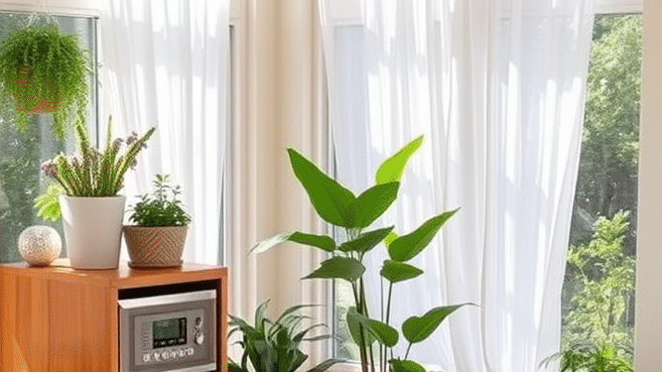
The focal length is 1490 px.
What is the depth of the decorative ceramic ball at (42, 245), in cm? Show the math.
Opposite edges: (17, 245), (62, 245)
Actual size ≈ 14.5 cm
Apparent size = 62 - 17 = 45 px
Depth = focal length × actual size / apparent size = 1490 × 14.5 / 45 = 480.1 cm
